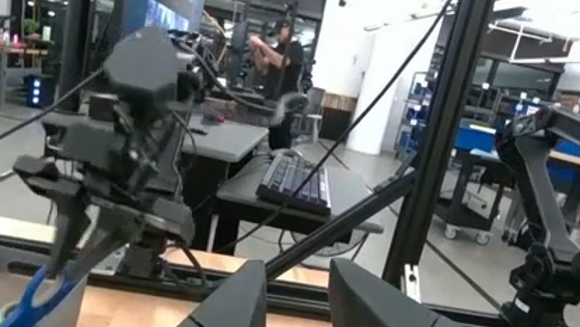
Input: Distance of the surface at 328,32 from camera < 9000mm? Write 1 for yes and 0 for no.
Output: 1
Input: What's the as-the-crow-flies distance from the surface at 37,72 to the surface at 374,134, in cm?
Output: About 396.0cm.
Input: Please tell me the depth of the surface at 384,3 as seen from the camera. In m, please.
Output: About 5.261m.
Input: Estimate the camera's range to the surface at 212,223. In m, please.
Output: About 0.990m.
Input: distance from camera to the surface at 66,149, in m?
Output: About 0.372m.
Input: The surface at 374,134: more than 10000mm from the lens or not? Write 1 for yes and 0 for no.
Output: 0
